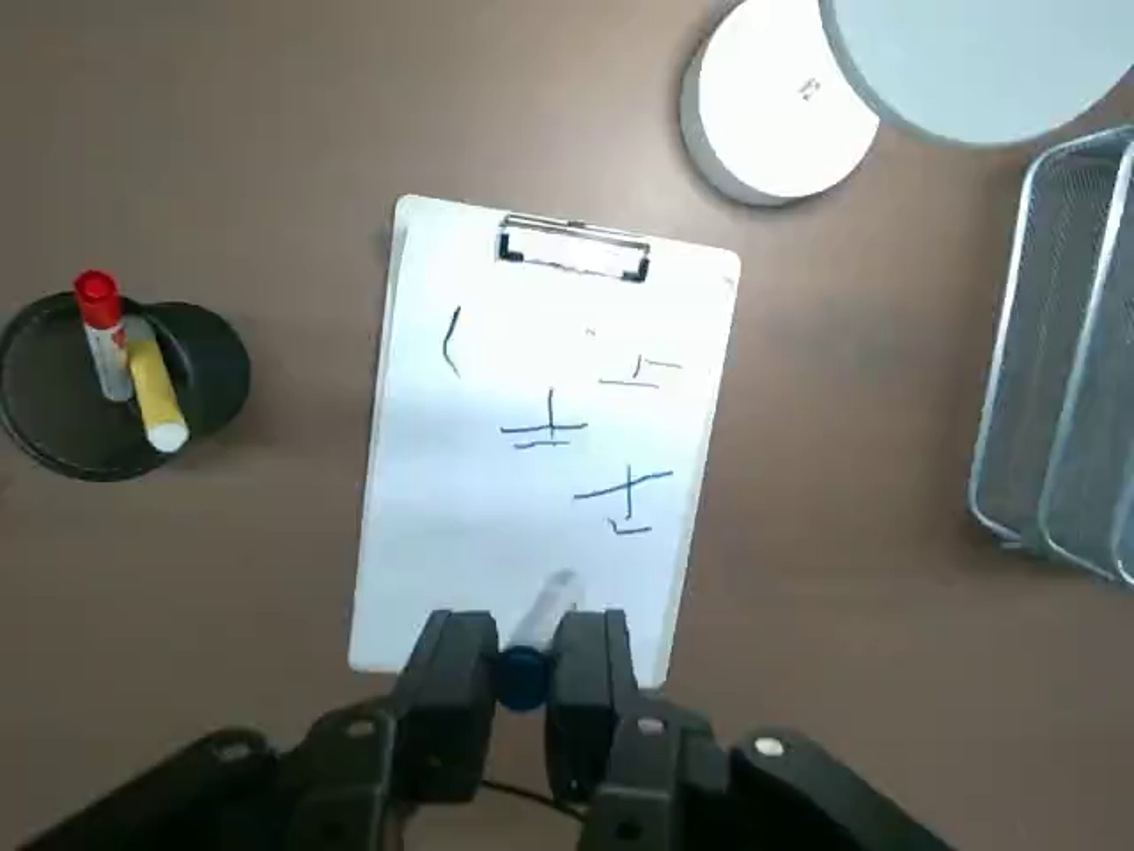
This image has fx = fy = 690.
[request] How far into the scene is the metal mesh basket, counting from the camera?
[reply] It's 0.398 m away.
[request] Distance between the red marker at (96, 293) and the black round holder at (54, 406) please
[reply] Approximately 0.088 m.
